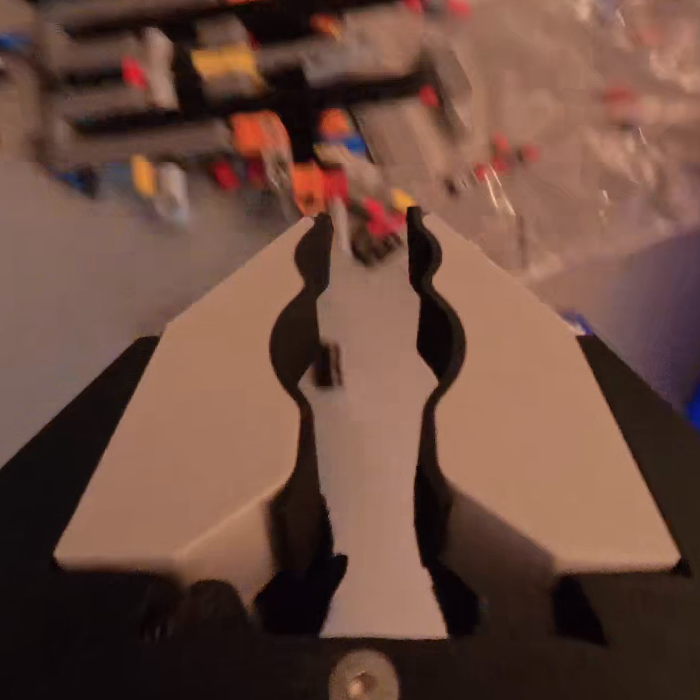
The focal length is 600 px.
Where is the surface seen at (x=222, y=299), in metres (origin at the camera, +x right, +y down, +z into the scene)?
(-0.021, -0.010, 0.102)

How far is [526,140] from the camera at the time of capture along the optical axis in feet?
0.726

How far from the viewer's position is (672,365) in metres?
0.240

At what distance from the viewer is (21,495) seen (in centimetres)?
7.3

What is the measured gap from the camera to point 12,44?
0.184m

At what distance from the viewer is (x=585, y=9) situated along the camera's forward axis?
0.745 ft

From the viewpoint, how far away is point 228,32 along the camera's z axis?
174 mm

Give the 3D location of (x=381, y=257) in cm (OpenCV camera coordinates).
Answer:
(1.2, -3.6, 20.9)

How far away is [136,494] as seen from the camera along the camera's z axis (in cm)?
7.3

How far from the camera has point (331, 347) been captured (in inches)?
7.88

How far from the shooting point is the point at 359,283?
211 millimetres
